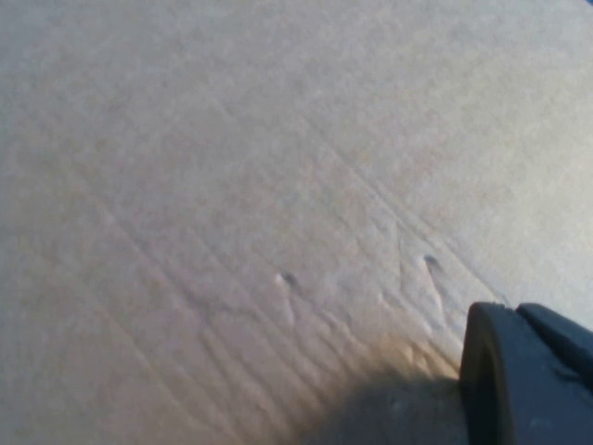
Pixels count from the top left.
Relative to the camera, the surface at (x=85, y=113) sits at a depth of 125 millimeters.
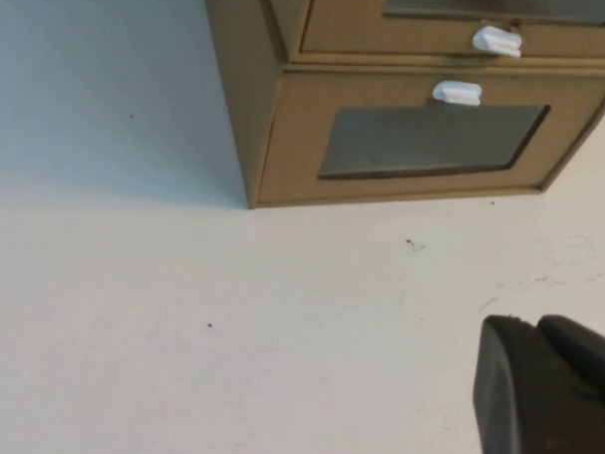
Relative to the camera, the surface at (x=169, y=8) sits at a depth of 494 millimeters.
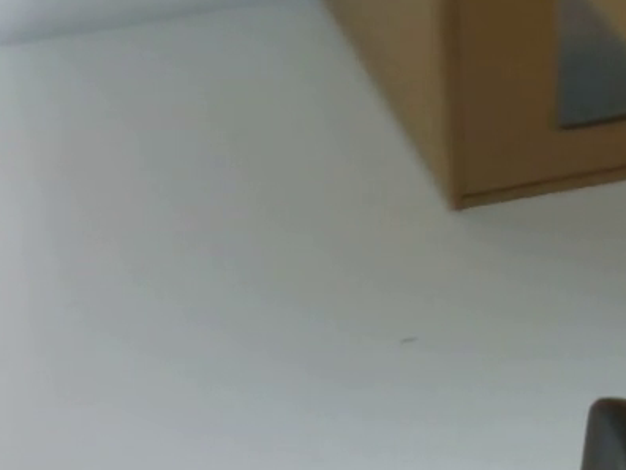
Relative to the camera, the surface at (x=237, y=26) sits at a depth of 651 millimeters.
